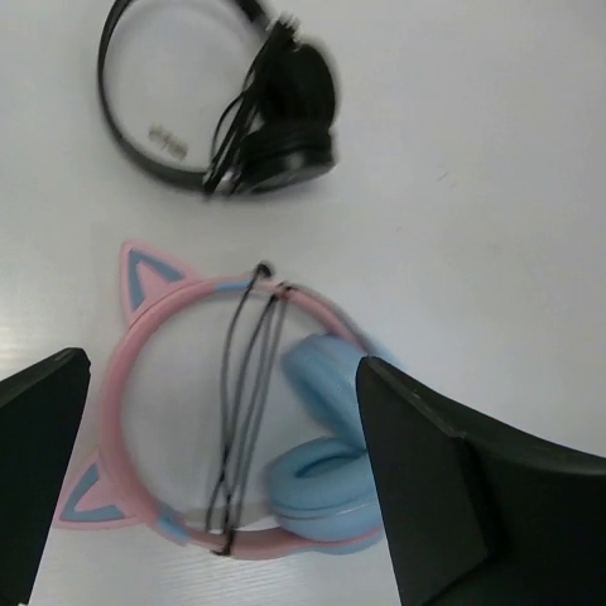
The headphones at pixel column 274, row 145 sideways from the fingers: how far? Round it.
right 3 centimetres

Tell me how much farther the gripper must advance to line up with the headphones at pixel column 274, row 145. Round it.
around 20 centimetres

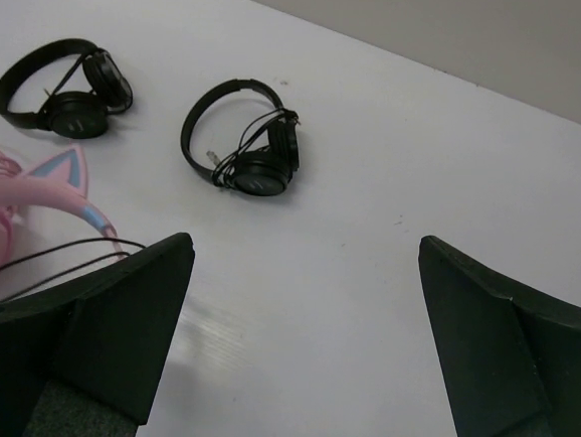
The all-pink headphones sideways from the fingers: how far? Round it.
left 19 centimetres

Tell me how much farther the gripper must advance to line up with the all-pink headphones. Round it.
around 11 centimetres

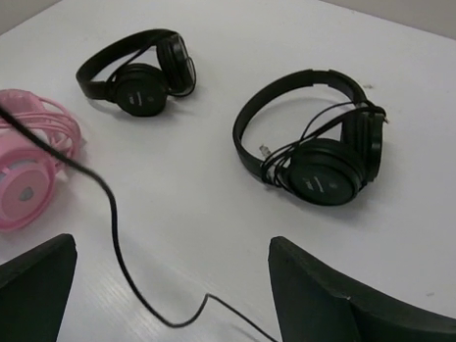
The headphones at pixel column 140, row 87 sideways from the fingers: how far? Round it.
left 5 centimetres

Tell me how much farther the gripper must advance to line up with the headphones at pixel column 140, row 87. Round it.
around 31 centimetres

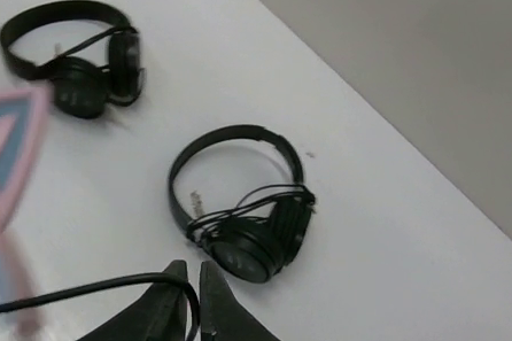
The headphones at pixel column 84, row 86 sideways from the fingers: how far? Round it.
left 12 centimetres

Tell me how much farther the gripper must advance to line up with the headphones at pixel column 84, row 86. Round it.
around 30 centimetres

